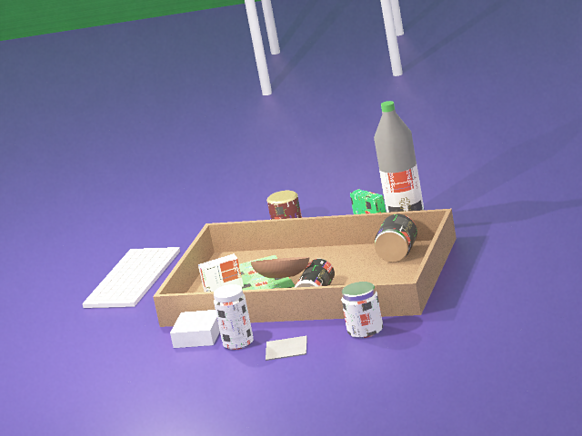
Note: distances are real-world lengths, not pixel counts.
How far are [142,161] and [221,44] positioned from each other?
98.5 cm

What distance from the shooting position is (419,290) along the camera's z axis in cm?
453.8

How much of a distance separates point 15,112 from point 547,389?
8.816ft

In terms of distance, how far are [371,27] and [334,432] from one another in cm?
262.1

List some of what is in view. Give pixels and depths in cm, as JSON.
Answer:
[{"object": "bottle", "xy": [397, 163], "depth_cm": 490.1}, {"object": "bowl", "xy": [280, 267], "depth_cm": 467.1}]

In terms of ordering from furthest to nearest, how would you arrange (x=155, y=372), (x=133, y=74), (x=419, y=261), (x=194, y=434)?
(x=133, y=74) > (x=419, y=261) > (x=155, y=372) > (x=194, y=434)

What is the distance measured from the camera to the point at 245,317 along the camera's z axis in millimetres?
4520

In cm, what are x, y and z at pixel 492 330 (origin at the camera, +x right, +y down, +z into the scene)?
(41.9, 23.3, 440.8)

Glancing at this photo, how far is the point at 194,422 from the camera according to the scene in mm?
4255

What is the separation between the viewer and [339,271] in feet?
15.829

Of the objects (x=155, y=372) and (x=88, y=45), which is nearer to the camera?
(x=155, y=372)

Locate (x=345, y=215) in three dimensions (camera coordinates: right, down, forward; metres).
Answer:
(0.126, -0.005, 4.936)

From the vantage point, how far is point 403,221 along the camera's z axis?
4825mm

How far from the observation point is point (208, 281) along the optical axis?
4773mm

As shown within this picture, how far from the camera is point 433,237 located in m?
4.892

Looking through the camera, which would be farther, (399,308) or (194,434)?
(399,308)

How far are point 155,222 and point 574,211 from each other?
1.072 metres

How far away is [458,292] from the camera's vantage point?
15.119ft
